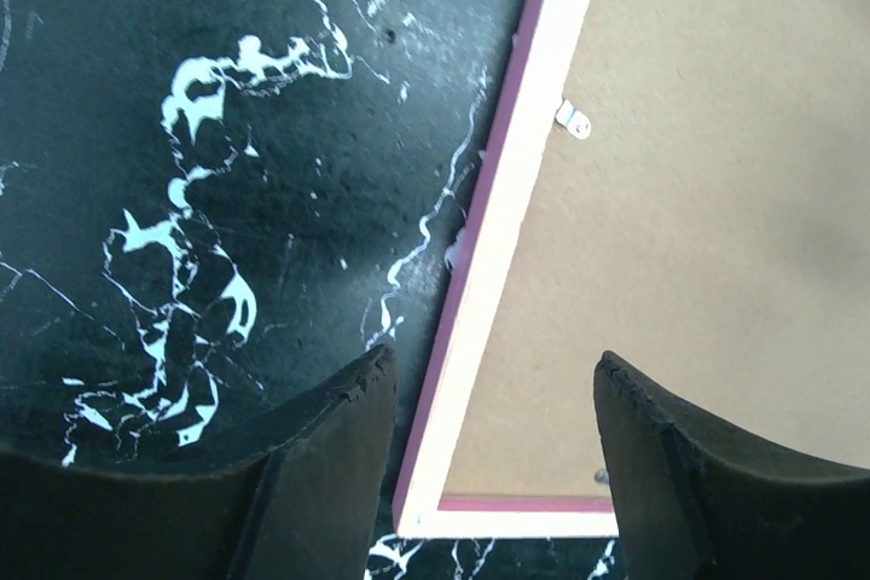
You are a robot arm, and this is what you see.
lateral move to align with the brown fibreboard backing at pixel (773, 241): right by 132 mm
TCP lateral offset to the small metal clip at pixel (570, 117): right by 28 mm
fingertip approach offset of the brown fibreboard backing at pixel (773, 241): 97 mm
